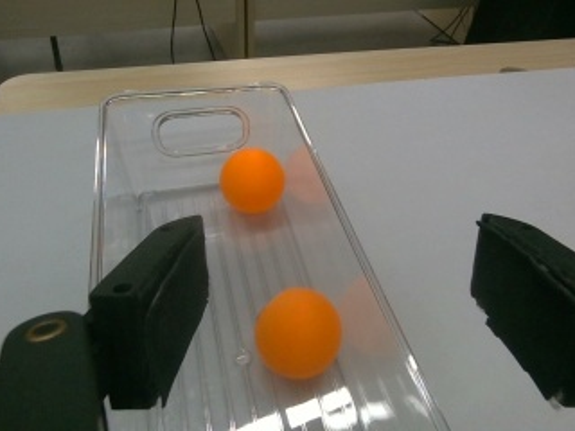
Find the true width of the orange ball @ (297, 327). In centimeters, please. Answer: 3.8
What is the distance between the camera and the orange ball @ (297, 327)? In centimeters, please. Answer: 16.7
